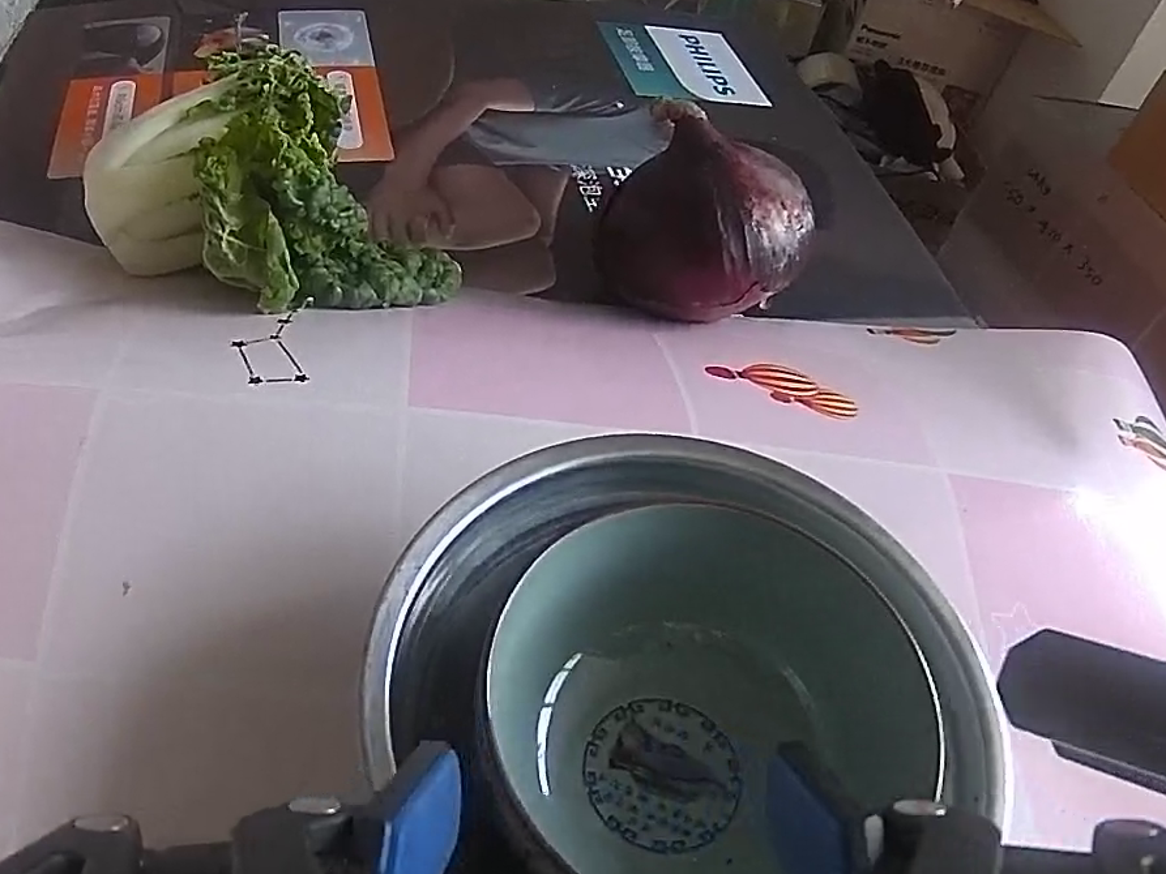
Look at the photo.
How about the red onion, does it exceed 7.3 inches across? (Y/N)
N
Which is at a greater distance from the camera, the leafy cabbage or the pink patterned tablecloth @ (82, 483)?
The leafy cabbage
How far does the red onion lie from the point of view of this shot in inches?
Around 15.8 inches
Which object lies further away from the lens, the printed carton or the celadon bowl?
The printed carton
